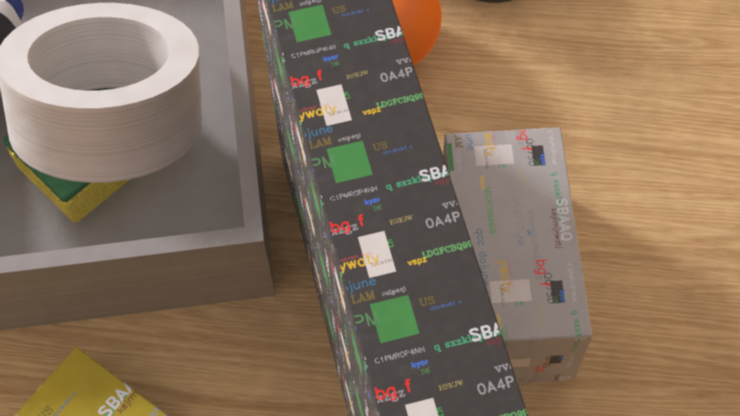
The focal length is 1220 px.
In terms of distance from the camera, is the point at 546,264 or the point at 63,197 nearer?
the point at 546,264

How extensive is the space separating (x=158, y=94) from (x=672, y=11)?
354 millimetres

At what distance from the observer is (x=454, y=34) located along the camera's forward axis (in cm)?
79.0

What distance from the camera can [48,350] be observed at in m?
0.695

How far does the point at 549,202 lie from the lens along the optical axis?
65.6 cm

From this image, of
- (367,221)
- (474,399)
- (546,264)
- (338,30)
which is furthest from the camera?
(546,264)

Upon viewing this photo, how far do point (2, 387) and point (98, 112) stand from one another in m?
0.175

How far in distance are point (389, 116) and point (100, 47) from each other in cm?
26.9

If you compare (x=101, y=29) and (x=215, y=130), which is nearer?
(x=101, y=29)

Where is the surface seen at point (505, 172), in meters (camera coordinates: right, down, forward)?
(0.074, -0.020, 0.665)

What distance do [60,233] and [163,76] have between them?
136 millimetres

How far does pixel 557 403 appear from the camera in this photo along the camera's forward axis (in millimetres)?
677

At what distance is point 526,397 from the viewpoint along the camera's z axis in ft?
2.227

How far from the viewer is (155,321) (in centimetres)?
70.2

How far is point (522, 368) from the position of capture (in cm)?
66.0

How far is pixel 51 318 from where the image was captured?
695 millimetres

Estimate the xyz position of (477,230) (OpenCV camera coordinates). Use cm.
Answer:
(5.7, 1.2, 64.9)

